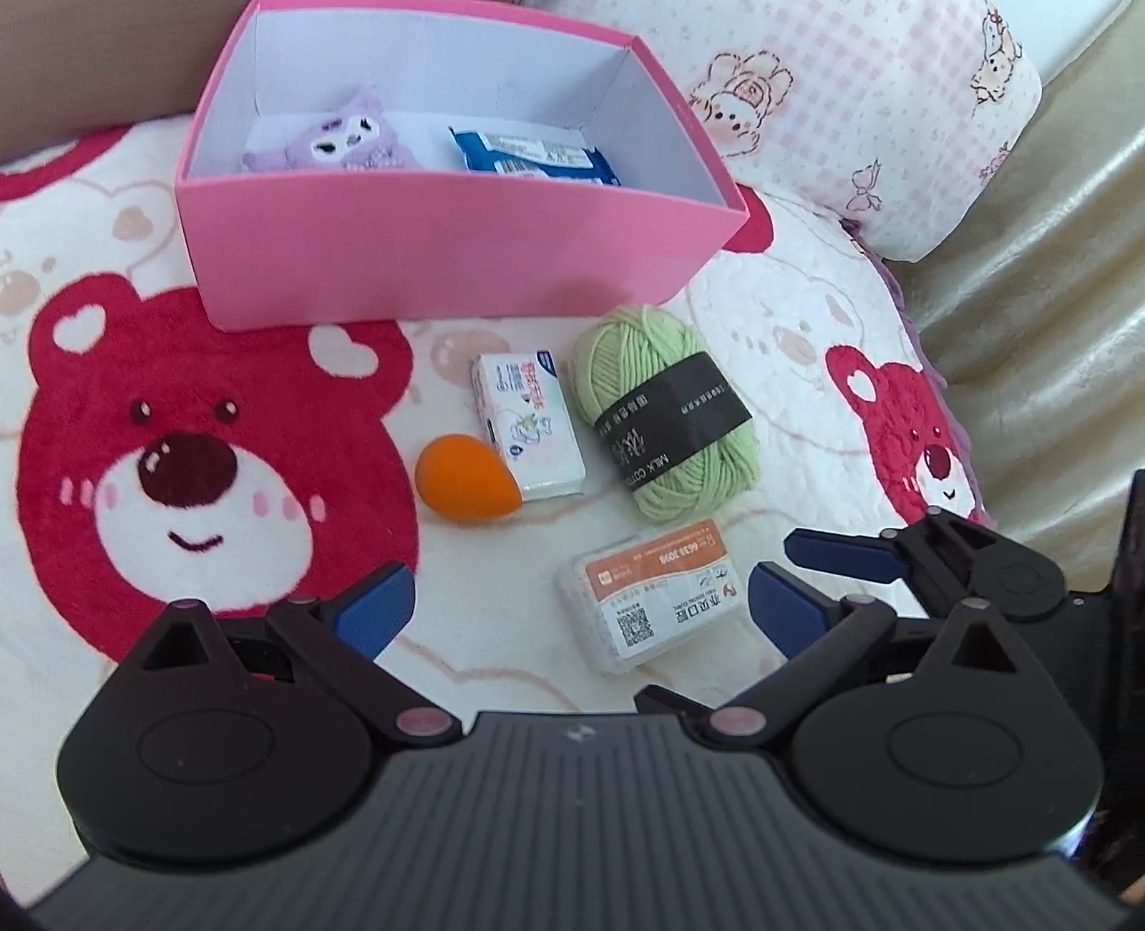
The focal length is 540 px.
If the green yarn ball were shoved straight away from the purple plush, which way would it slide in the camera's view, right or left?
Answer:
Right.
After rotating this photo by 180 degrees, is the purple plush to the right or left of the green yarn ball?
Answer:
Right.
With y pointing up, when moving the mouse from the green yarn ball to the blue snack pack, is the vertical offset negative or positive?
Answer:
Positive.
